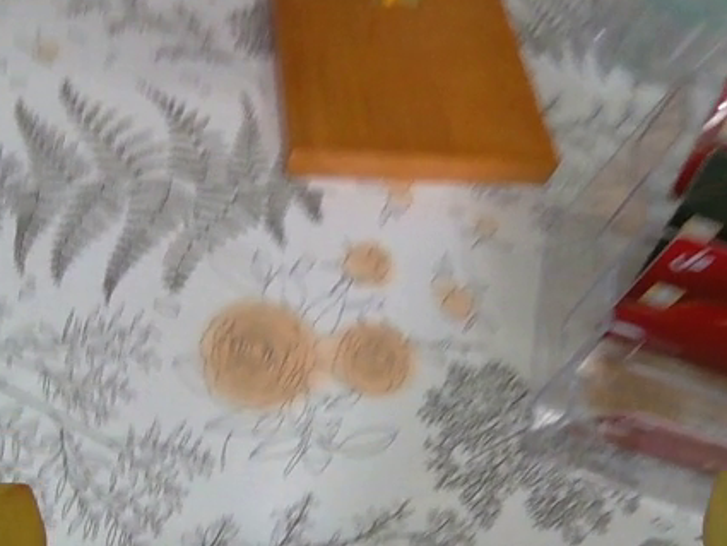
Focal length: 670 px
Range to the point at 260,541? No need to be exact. roughly 21 centimeters
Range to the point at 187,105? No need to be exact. roughly 28 centimeters
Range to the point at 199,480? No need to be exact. roughly 21 centimeters
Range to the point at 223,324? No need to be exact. roughly 24 centimeters
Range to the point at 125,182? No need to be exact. roughly 26 centimeters
